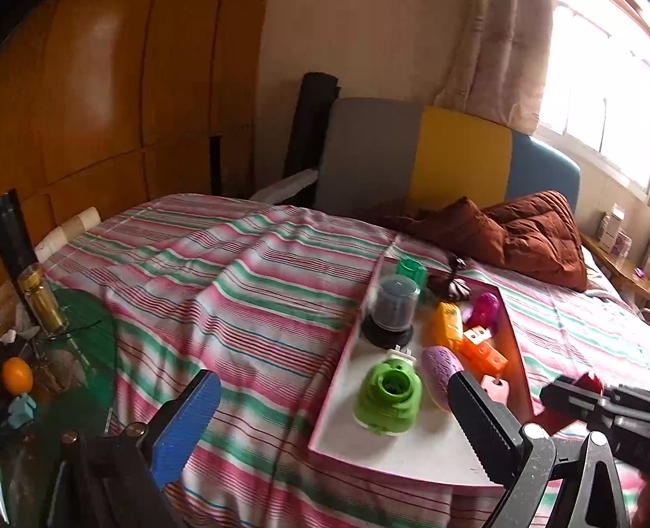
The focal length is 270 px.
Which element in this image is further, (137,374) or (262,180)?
(262,180)

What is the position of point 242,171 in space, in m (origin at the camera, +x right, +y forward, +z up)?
(-0.446, 1.382, 0.509)

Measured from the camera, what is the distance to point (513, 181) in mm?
842

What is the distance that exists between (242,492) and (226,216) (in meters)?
0.548

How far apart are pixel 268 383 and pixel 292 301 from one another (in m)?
0.130

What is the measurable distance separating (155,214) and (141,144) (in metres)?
0.378

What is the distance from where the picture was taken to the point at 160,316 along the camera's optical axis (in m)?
0.300

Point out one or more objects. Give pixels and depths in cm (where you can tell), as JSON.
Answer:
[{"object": "bedspread", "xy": [229, 265], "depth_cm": 38.0}, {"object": "orange", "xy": [17, 374]}]

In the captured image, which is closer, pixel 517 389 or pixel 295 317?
pixel 517 389

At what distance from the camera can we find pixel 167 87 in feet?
2.398

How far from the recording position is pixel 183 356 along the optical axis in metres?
0.240

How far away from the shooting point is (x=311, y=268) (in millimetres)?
411

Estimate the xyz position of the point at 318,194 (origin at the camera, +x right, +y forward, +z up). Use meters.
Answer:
(-0.028, 1.130, 0.297)

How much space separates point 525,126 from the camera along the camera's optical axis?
788 mm

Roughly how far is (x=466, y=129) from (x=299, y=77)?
0.873 meters

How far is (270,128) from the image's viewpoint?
4.486 ft

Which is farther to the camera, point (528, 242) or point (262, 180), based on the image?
point (262, 180)

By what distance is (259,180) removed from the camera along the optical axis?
1.524 meters
